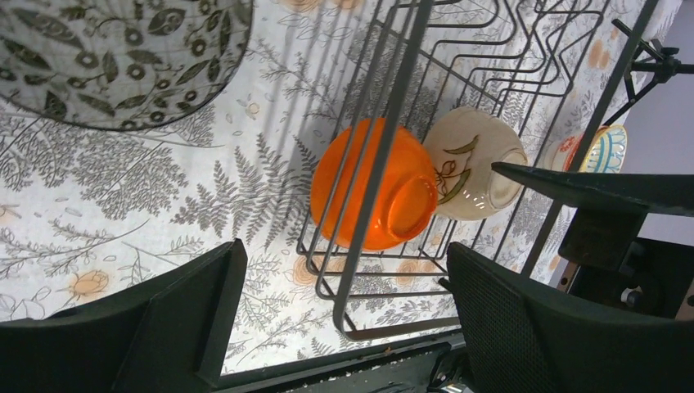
What's the approach-axis offset to the orange bowl @ [408, 196] from the fingertips, in cm? 9.2 centimetres
Between the cream bowl @ [470, 164] and the rack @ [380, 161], which sits closer to the tool tip? the rack
How far should I advance the hand so its fingertips are level with the dark leaf-patterned bowl @ [123, 57], in cm? 8.8 centimetres
Which direction and how far sideways to align the fingertips with the orange bowl @ [408, 196], in cm? right 4.8 centimetres
Compared with the jaws, is the dark leaf-patterned bowl @ [123, 57] on the left or the right? left
